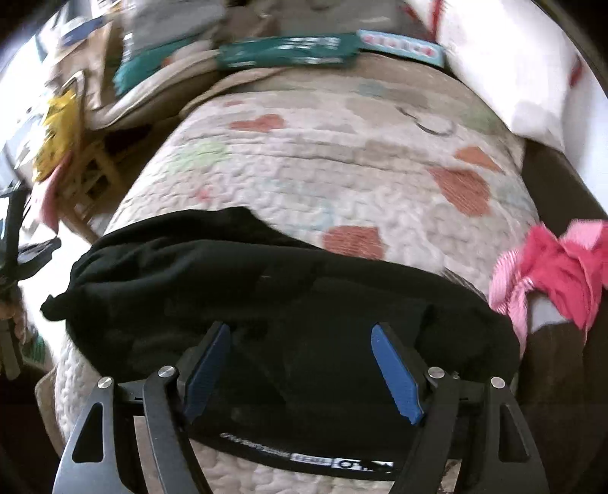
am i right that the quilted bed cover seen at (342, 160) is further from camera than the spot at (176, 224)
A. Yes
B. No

A

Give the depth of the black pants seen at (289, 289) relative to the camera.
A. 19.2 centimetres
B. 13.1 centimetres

A

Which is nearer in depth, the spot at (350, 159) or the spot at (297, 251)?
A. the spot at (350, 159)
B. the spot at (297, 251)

B

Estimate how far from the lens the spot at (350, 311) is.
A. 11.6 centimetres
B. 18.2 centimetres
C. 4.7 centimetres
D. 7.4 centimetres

B

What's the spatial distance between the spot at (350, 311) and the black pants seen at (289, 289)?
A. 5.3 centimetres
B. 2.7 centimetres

A

